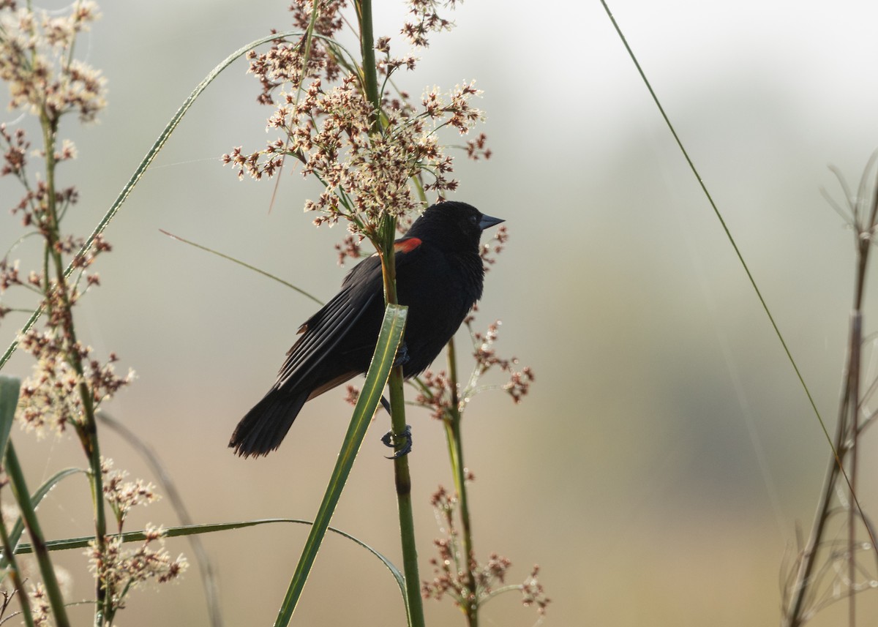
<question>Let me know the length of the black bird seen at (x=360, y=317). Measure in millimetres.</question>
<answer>Approx. 205 millimetres</answer>
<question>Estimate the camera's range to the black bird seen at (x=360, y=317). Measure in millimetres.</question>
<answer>Approx. 678 millimetres</answer>
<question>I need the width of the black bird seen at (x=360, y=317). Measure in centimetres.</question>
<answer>Approx. 7.0 centimetres</answer>
